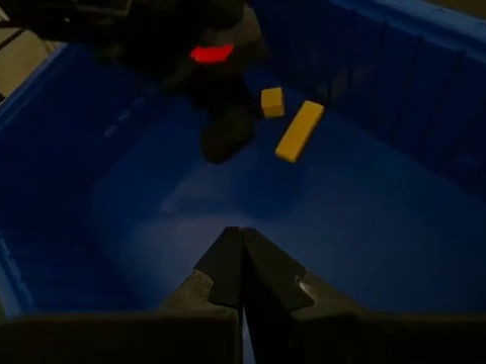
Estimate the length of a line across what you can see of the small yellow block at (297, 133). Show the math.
Actual span ≈ 8.8 cm
Opposite edges: (283, 158), (315, 103)
Apparent span = √((315 − 283)² + (158 − 103)²) = 64 px
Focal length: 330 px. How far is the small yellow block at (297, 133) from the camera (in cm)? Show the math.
Depth = focal length × actual span / apparent span = 330 × 8.8 / 64 = 45.4 cm
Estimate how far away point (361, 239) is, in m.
0.387
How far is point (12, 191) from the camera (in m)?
0.451
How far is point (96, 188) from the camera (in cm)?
55.8
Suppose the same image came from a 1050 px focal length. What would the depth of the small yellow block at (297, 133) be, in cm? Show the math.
Depth = focal length × actual span / apparent span = 1050 × 8.8 / 64 = 144.4 cm
